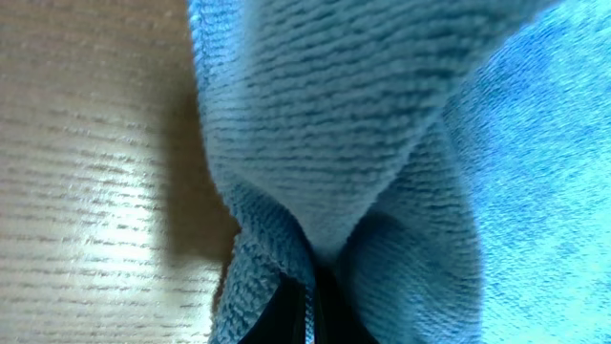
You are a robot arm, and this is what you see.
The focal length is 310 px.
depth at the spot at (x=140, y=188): 3.3 inches
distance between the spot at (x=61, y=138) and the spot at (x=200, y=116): 1.3 inches
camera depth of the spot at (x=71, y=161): 3.1 inches
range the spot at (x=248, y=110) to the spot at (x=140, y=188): 1.5 inches
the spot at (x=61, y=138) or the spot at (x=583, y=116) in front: the spot at (x=61, y=138)
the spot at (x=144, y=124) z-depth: 3.1 inches
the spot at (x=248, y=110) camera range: 3.0 inches
